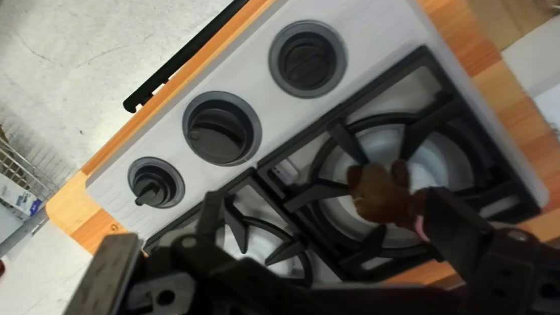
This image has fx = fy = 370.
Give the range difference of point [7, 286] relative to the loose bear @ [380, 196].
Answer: 122.6cm.
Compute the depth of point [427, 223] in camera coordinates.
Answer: 16.2cm.
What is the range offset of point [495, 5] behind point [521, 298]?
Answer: 21.3cm.
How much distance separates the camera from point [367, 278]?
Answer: 30.2cm.
